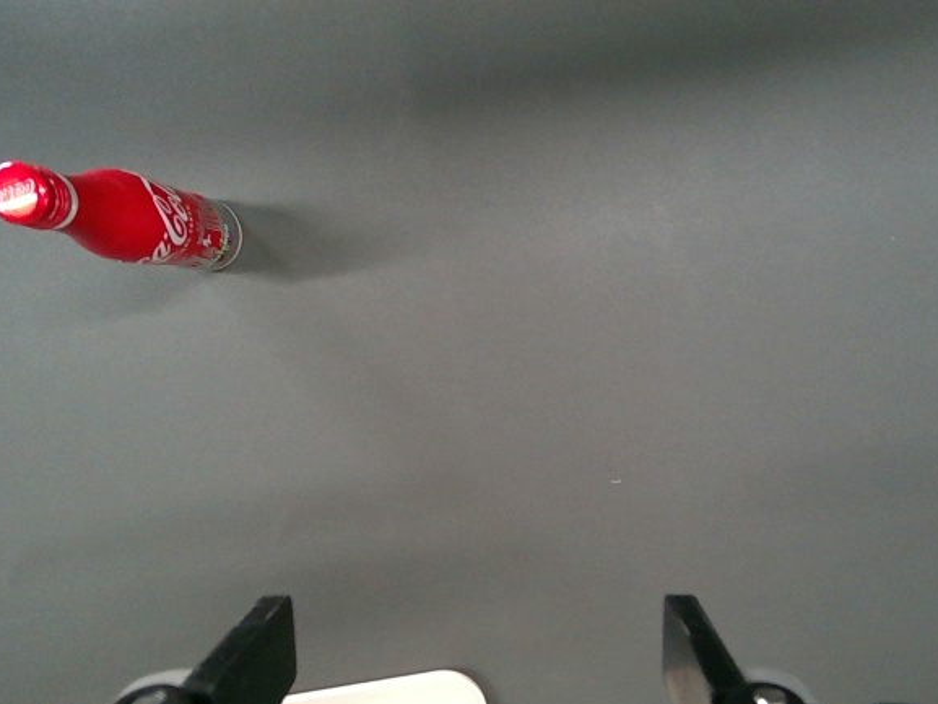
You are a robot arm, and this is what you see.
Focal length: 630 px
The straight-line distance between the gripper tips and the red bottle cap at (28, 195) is 28.7 centimetres.
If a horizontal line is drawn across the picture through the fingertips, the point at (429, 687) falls below it.
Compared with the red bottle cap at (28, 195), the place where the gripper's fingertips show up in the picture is lower.
